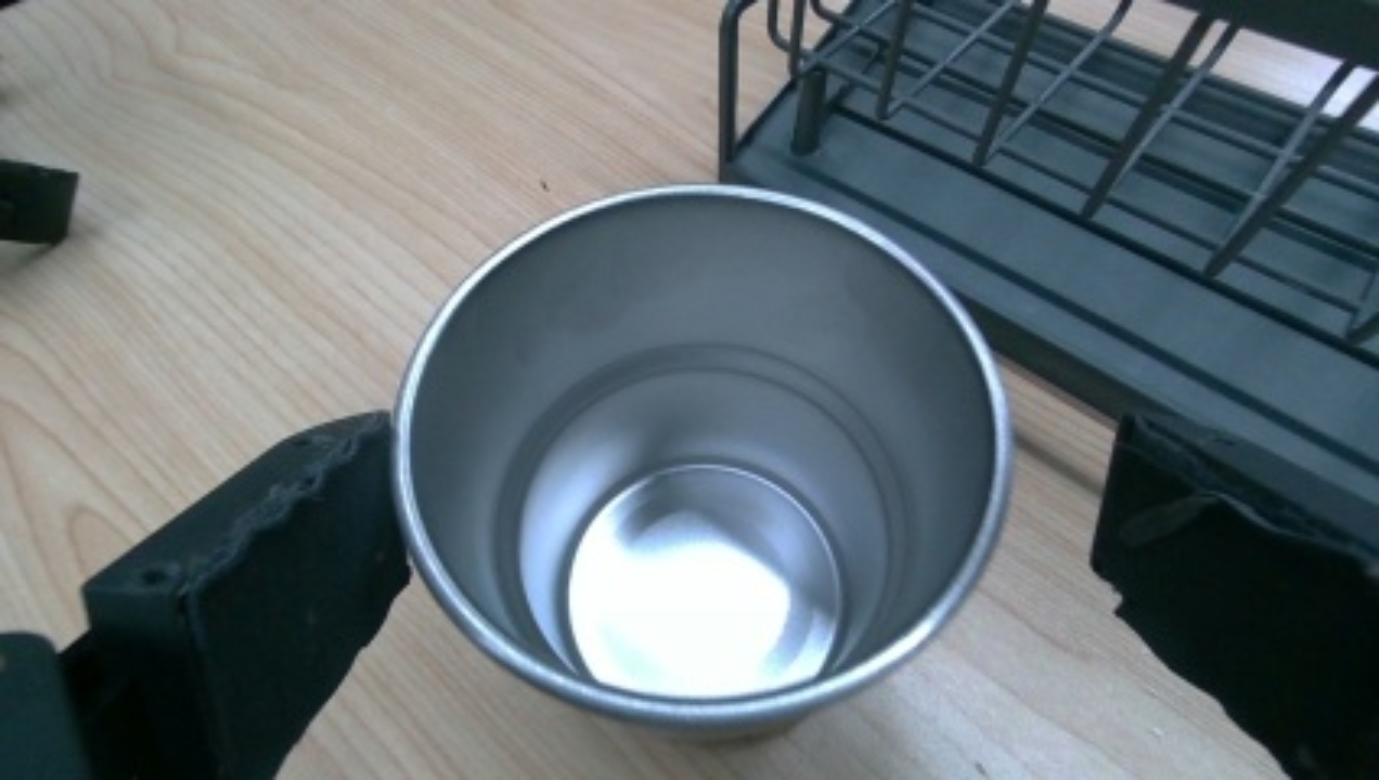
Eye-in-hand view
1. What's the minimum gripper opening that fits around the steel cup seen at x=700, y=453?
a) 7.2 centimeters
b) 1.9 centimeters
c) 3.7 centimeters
a
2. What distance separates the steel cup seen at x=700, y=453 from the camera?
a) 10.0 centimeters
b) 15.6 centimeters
b
